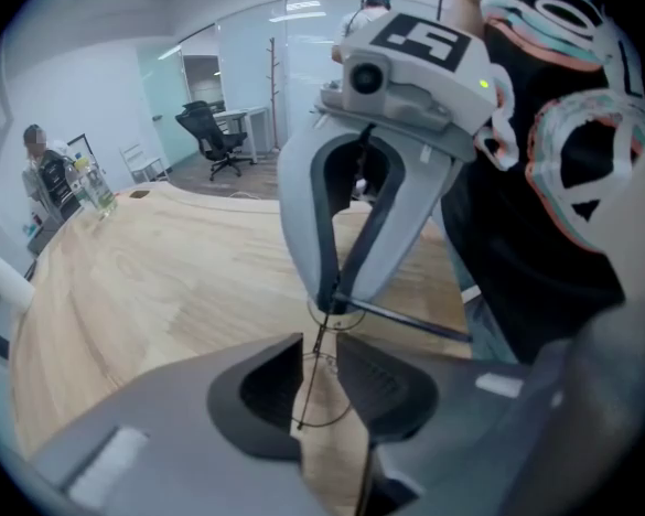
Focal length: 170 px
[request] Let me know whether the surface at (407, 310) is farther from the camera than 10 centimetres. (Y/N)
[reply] Y
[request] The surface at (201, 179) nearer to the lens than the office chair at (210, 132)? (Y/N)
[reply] N
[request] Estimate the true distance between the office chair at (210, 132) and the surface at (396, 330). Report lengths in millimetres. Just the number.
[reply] 2365
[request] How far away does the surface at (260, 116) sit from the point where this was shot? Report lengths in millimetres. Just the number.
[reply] 1985
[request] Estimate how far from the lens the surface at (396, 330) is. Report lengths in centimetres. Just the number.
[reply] 13.3
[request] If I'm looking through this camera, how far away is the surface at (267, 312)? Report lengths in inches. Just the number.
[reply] 5.4
